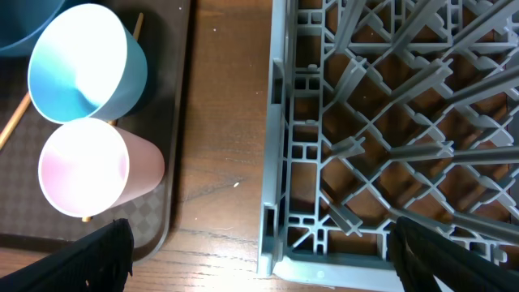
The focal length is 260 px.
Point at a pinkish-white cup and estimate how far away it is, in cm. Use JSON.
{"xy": [101, 165], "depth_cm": 25.2}
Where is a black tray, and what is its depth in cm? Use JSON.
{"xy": [38, 229], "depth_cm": 29.4}
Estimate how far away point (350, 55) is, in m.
0.253
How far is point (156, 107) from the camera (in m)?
0.288
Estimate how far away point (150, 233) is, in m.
0.275
